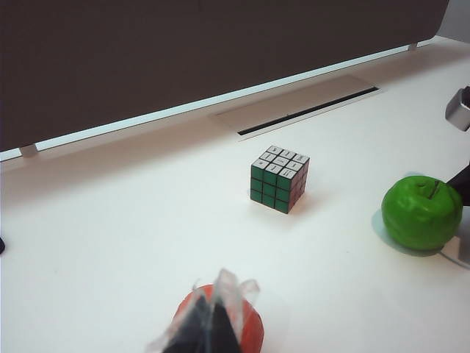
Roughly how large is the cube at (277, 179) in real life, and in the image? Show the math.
Real size ≈ 7.8 cm
Endpoints: (268, 205), (288, 150)
Apparent size = √((288 - 268)² + (205 - 150)²) = 59 px
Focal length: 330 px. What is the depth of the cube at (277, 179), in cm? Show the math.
Distance from the camera = focal length · real size / apparent size = 330 · 7.8 / 59 = 43.6 cm
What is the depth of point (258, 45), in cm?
65.6
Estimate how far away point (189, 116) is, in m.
0.65
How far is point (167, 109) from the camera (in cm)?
66.6
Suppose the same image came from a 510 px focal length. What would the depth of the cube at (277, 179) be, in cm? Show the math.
Distance from the camera = focal length · real size / apparent size = 510 · 7.8 / 59 = 67.4 cm
